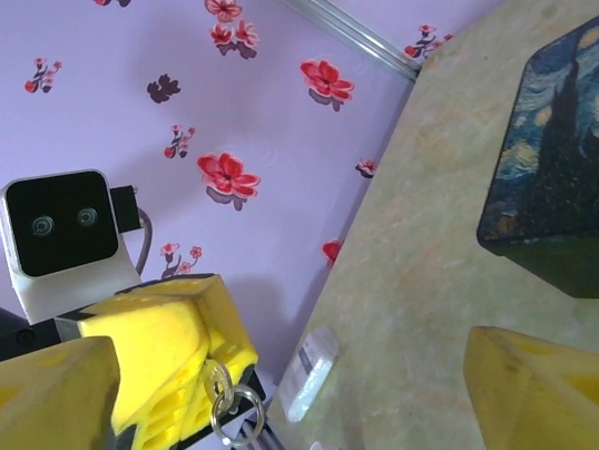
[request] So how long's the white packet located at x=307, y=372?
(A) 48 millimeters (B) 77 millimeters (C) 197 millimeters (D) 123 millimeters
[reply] D
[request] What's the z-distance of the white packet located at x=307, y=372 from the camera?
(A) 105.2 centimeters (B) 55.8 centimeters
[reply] B
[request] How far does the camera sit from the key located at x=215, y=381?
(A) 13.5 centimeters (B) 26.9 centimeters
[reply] A
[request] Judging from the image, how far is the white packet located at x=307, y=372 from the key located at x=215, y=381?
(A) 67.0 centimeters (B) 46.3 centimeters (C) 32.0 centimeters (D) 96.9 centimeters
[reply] B
